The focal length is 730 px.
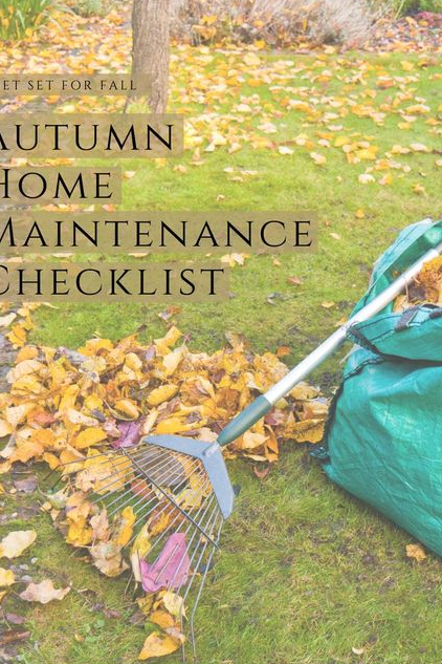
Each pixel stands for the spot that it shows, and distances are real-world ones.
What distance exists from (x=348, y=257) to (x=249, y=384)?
136 centimetres

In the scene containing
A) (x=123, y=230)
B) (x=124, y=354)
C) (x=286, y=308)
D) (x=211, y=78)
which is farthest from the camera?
(x=211, y=78)

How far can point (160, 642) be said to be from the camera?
5.50ft

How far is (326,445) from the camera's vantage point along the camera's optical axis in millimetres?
2172

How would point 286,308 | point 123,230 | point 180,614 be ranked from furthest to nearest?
point 123,230 > point 286,308 > point 180,614

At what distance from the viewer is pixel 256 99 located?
525 cm

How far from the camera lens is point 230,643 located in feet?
5.62

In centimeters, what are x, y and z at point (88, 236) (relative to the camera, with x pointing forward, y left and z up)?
(362, 66, 47)

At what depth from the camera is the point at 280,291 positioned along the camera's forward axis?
3214mm

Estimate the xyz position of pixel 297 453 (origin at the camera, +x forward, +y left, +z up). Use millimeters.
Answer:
(2277, -238, -376)

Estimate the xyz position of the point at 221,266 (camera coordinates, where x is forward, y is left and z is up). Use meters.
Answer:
(3.40, 0.00, 0.30)

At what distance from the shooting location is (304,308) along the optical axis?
309 cm

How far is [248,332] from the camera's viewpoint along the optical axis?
292 cm

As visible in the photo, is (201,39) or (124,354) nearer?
(124,354)

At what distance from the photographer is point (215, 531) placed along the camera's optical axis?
6.62ft

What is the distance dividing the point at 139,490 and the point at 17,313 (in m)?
1.27

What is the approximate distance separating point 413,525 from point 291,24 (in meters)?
5.75

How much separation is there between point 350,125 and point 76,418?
3493 millimetres

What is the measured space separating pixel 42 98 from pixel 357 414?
4195mm

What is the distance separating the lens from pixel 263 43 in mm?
6436

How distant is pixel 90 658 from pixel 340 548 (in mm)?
702

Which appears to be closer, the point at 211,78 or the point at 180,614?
the point at 180,614
